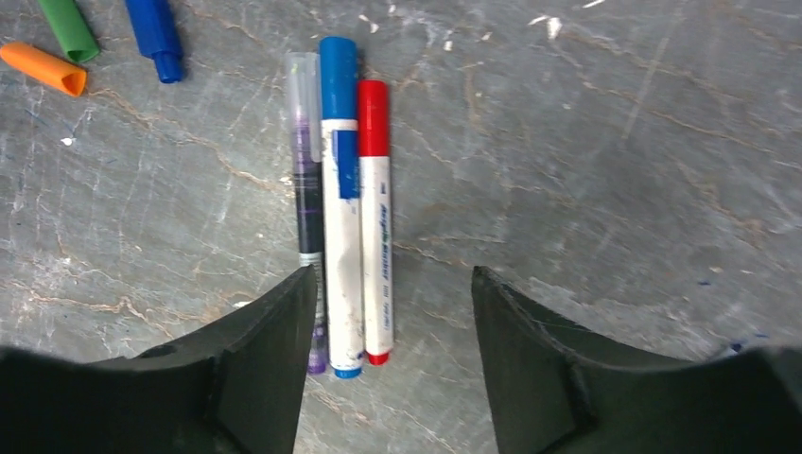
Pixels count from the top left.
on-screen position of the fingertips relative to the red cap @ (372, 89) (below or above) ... below
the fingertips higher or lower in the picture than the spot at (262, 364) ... higher
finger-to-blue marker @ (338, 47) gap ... 3.5 in
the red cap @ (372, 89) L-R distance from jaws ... 0.4 in left
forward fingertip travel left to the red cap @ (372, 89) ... 2.6 in
